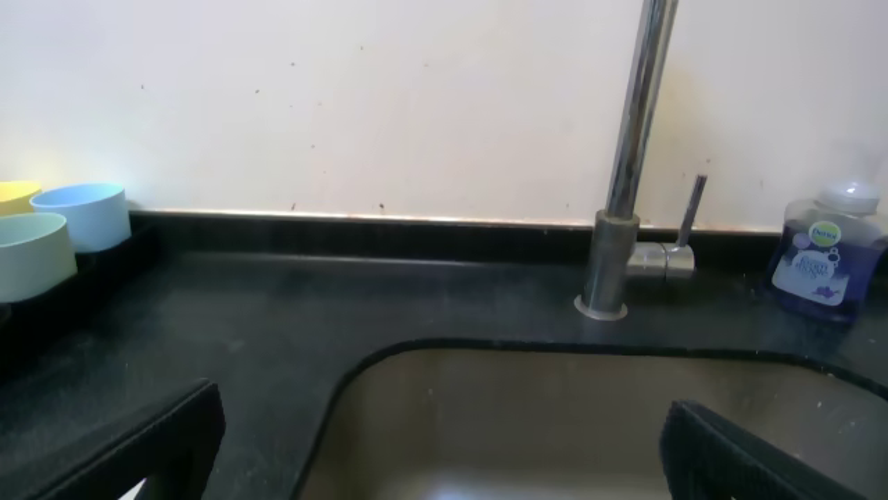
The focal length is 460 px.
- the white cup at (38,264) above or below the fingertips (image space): above
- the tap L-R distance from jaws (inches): 5.8 right
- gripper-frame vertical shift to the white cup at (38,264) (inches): 4.1 down
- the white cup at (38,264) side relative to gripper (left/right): left
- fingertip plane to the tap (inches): 10.8
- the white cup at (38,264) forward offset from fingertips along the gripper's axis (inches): 9.6
